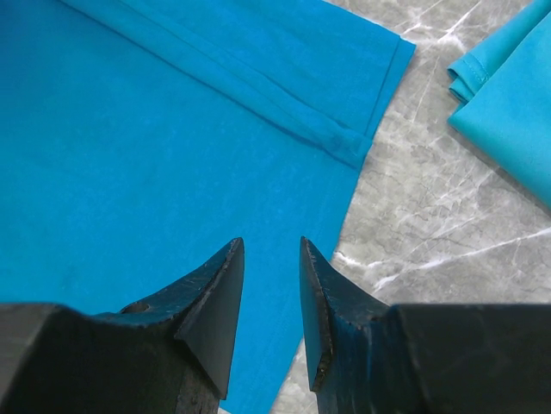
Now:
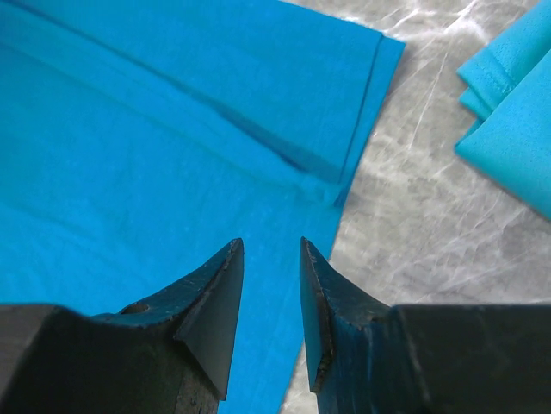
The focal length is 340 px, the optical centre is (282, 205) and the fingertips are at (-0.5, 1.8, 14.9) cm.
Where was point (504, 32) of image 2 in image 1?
[477, 45]
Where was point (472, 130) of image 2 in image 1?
[460, 108]
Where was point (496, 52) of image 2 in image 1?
[475, 55]
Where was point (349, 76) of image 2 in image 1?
[374, 63]
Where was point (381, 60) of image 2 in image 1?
[399, 54]
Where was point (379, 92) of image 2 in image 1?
[395, 78]
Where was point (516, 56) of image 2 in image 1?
[488, 58]
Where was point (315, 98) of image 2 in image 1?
[346, 78]
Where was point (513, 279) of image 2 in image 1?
[486, 227]
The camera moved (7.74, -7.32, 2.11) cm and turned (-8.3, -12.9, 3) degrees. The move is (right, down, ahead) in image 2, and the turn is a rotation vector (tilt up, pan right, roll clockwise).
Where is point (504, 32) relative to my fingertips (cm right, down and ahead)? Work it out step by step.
Same point in image 1: (477, 45)
Lens distortion: small
Corrected for the turn = (477, 45) rotated by (8.3, 12.9, -3) degrees = (611, -75)
Disparity in x = 611 - 504 = 107 px
Pixels from centre = 611 - 282 = 329 px
Depth = (focal length * move right - pixels from centre * move ahead) / disparity = (340 * 7.74 - 329 * 2.11) / 107 = (2631.6 - 694.19) / 107 = 1937.41 / 107 = 18.1 cm
Right of the camera ~ 12.0 cm
Down from the camera ~ -9.3 cm
Offset = (right, down, depth) - fingertips = (12.0, -9.3, 18.1) - (-0.5, 1.8, 14.9) = (12.5, -11.1, 3.2) cm
Is that point where the fingertips would close? no
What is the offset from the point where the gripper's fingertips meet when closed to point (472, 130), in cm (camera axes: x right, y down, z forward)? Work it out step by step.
Same point in image 1: (460, 108)
Lens distortion: small
Corrected for the turn = (460, 108) rotated by (8.3, 12.9, -3) degrees = (581, 16)
Disparity in y = 16 - 130 = -114 px
Pixels from centre = 16 - 205 = -189 px
Depth = (focal length * move down - pixels from centre * move ahead) / disparity = (340 * (-7.32) - (-189) * 2.11) / (-114) = (-2488.8 - (-398.79)) / (-114) = -2090.01 / (-114) = 18.3 cm
Right of the camera = (x - centre x) * depth / focal length = (472 - 282) * 18.3 / 340 = 10.2 cm
Down from the camera = (y - centre y) * depth / focal length = (130 - 205) * 18.3 / 340 = -4.0 cm
Offset = (right, down, depth) - fingertips = (10.2, -4.0, 18.3) - (-0.5, 1.8, 14.9) = (10.7, -5.8, 3.4) cm
Is that point where the fingertips would close? no
